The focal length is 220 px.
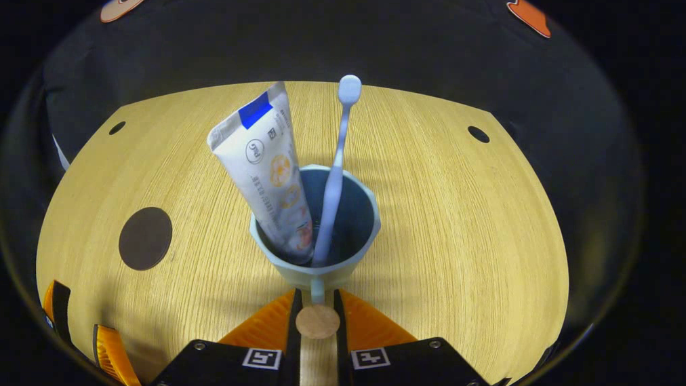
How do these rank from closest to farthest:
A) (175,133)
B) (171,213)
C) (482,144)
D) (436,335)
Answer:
(436,335)
(171,213)
(175,133)
(482,144)

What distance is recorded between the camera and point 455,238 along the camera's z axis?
0.750 feet

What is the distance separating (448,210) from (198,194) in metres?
0.307

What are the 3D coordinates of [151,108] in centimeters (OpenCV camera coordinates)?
(-46.8, -25.1, 33.8)

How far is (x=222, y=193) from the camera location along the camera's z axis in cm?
22.0

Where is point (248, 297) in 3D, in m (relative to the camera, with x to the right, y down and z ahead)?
(-0.084, 0.110, 0.163)

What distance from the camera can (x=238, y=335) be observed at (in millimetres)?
79

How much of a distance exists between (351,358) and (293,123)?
13.47 inches

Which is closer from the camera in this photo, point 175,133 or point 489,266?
point 489,266

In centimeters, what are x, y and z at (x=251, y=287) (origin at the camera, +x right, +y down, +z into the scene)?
(-8.3, 10.0, 16.9)

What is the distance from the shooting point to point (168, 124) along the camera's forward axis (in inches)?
11.77

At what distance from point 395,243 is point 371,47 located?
0.413m

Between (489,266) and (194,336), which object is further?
(489,266)

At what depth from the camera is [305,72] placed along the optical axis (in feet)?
1.329

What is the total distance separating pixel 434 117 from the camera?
377mm

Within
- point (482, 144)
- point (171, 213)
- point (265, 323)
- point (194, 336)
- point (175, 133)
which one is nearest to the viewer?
point (265, 323)

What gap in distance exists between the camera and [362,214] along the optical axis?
0.155 m

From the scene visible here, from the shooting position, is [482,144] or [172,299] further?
[482,144]

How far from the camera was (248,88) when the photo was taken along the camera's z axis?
1.269 ft

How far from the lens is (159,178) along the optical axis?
0.220 meters

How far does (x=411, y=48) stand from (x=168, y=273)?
57.3 centimetres

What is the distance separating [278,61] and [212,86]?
0.187 meters

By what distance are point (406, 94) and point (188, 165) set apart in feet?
1.494
